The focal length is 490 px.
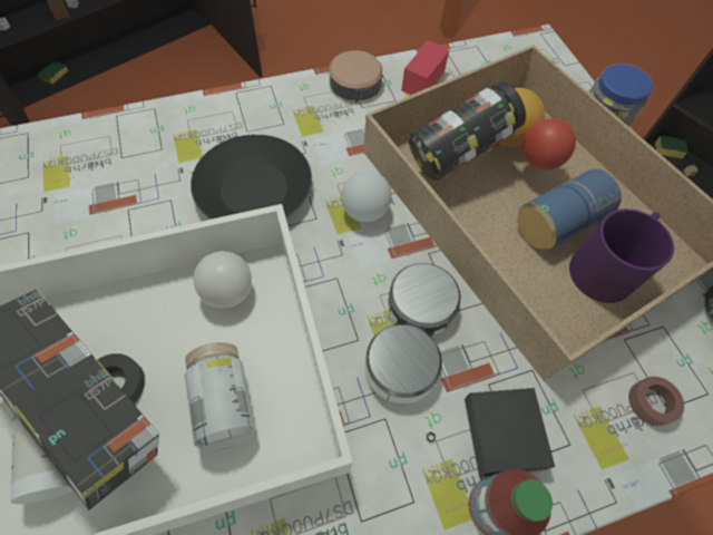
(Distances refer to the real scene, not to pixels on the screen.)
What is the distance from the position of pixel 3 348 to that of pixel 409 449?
40.1 centimetres

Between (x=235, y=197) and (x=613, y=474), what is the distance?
56.2 centimetres

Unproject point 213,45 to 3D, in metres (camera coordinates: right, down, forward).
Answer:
(-0.632, -0.982, 2.150)

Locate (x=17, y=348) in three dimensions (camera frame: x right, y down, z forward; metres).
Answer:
(-0.305, 0.073, 0.438)

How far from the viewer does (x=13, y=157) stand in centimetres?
69.6

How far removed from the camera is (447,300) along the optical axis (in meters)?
0.570

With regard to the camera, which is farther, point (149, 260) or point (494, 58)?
point (494, 58)

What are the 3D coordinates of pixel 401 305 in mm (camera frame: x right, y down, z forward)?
(52, 45, 565)

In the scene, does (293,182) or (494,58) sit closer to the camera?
(293,182)

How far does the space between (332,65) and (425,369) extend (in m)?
0.499

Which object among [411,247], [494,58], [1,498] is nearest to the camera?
[1,498]

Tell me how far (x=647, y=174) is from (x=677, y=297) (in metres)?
0.170

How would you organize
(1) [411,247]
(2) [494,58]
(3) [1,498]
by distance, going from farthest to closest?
(2) [494,58], (1) [411,247], (3) [1,498]

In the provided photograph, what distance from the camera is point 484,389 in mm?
556

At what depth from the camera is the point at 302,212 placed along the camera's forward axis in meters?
0.667

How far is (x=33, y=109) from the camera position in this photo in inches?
75.88

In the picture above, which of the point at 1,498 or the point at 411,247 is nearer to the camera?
the point at 1,498

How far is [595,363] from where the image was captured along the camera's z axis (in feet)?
1.888

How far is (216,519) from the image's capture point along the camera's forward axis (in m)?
0.484

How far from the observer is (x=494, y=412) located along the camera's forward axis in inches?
20.30

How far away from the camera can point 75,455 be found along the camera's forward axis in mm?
404

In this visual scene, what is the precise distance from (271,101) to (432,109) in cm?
25.3

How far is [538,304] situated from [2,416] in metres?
0.623
